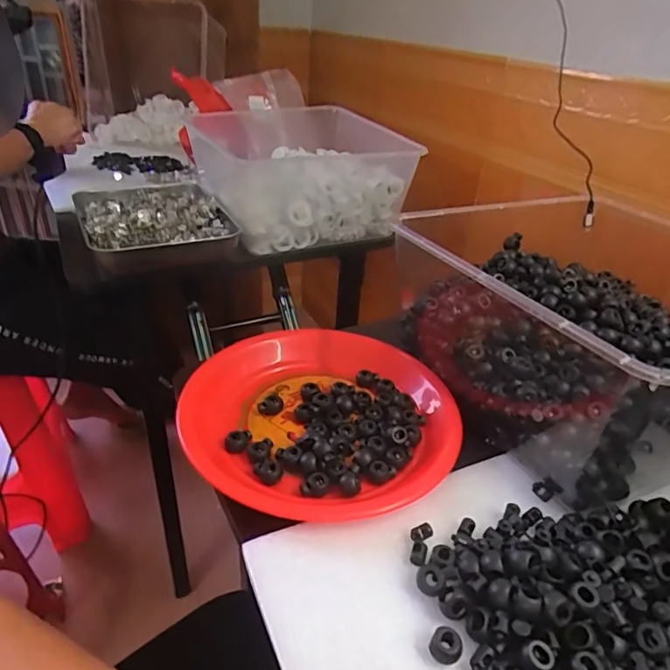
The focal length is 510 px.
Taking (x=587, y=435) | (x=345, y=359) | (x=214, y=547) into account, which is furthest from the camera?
(x=214, y=547)

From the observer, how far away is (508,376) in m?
0.421

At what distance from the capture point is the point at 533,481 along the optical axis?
0.391 m

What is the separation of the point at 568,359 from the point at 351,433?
0.608ft

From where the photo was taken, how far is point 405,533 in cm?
34.8

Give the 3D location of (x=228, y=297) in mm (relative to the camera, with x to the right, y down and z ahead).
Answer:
(-173, -61, 838)

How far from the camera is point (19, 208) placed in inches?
55.28

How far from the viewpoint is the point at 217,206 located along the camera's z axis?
0.787 meters

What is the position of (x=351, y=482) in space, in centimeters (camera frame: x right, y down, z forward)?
(1.2, 10.9, 37.9)

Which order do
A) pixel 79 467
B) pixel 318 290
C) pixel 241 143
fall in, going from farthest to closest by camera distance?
1. pixel 318 290
2. pixel 79 467
3. pixel 241 143

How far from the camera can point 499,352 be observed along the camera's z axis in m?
0.429

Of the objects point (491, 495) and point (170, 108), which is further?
point (170, 108)

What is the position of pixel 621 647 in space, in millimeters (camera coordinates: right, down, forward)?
(156, 171, 280)

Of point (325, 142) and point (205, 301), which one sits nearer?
point (205, 301)

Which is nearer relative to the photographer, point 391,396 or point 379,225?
point 391,396

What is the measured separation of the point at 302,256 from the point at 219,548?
0.730 meters

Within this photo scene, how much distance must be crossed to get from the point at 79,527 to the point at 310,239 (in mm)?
913

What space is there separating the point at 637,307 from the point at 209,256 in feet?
1.689

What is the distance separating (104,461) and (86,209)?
2.790ft

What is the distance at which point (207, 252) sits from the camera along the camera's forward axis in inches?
27.52

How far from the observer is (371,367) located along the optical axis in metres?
0.509

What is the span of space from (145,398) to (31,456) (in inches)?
9.79

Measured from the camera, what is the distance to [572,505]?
0.373 metres
